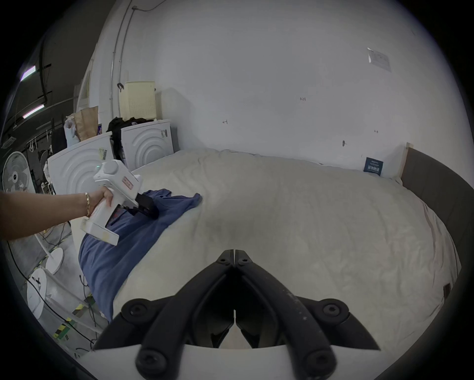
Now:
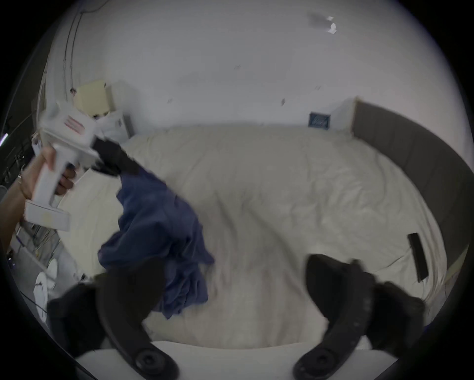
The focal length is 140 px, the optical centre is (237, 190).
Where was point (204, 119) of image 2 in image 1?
[259, 148]
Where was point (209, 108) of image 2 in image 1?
[267, 138]
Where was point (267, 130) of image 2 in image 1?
[332, 174]
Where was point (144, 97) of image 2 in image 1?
[196, 111]
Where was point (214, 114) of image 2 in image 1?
[271, 145]
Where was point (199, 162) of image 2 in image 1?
[279, 207]
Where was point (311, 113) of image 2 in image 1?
[367, 158]
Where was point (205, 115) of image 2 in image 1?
[261, 144]
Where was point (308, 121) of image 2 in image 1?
[364, 166]
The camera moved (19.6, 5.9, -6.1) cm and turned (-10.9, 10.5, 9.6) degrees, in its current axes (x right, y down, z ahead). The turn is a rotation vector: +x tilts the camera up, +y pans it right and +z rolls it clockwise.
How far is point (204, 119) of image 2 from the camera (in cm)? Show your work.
Same point in image 1: (259, 148)
Lens distortion: too large to triangulate
Estimated depth ≈ 109.3 cm
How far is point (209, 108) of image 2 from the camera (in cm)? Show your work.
Same point in image 1: (267, 138)
Lens distortion: too large to triangulate
Estimated depth ≈ 102.6 cm
